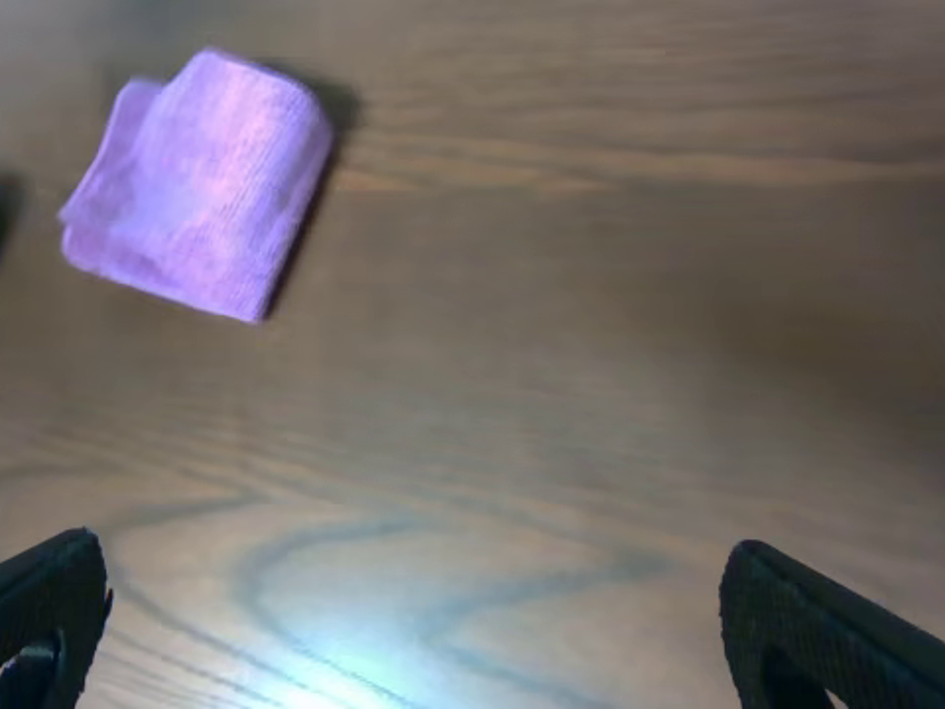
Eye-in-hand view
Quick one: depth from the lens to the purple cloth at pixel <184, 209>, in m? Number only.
0.361
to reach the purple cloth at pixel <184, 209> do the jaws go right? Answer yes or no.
No
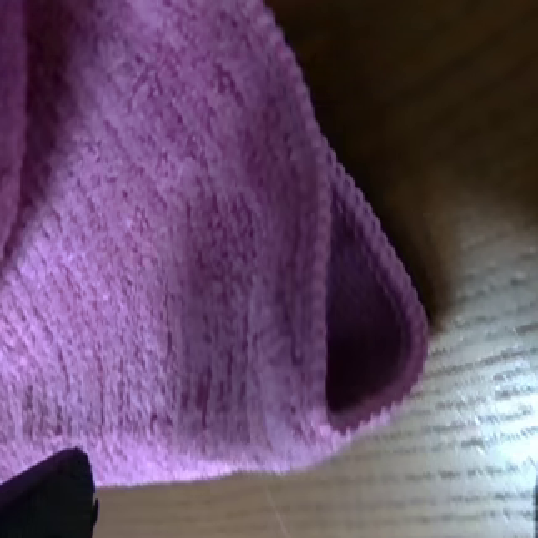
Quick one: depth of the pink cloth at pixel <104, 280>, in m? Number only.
0.127
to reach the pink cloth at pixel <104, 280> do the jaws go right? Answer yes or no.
No
